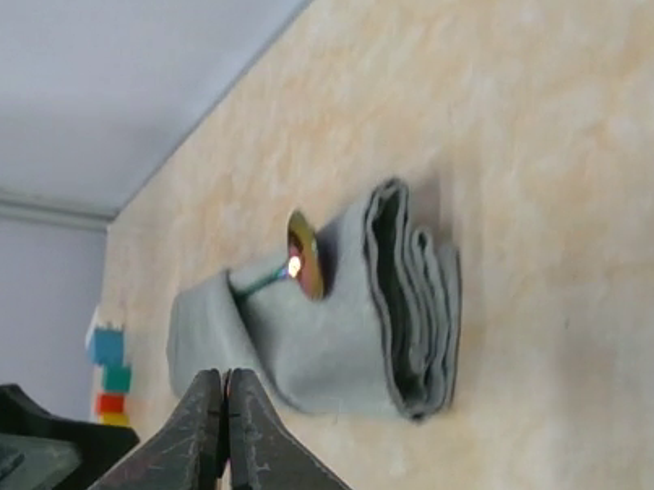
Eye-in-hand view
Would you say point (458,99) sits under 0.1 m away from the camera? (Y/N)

N

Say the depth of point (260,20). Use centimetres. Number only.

49.1

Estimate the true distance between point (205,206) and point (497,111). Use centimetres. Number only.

33.0

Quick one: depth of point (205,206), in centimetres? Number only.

55.3

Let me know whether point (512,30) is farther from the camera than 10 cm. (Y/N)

Y

